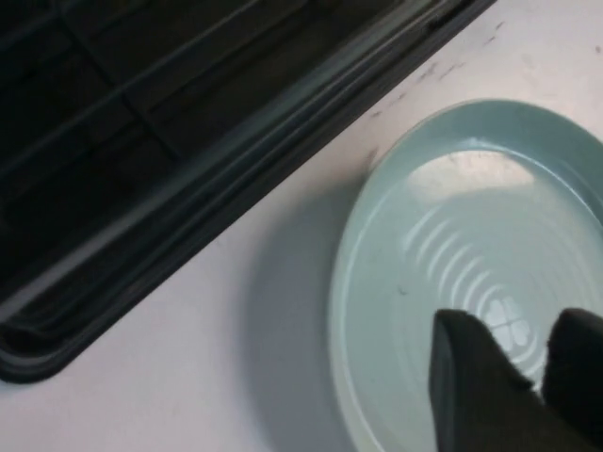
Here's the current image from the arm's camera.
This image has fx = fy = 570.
nearest pick (the plate at (472, 226), the spot at pixel (136, 330)):
The spot at pixel (136, 330).
which farther the spot at pixel (273, 362) or the spot at pixel (533, 119):
The spot at pixel (533, 119).
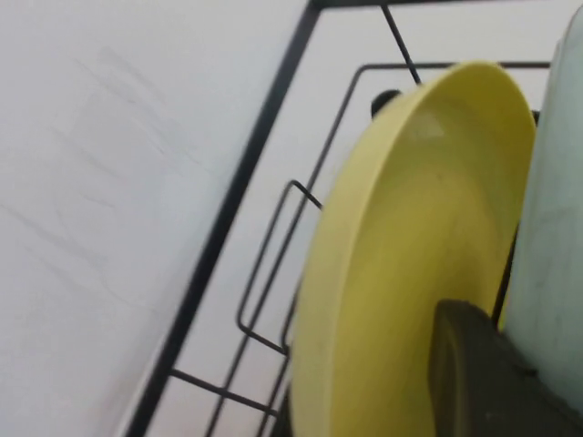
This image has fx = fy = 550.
nearest pick (the spot at pixel (470, 411), the spot at pixel (475, 321)):
The spot at pixel (470, 411).
which farther the spot at pixel (531, 336) or the spot at pixel (536, 406):
The spot at pixel (531, 336).
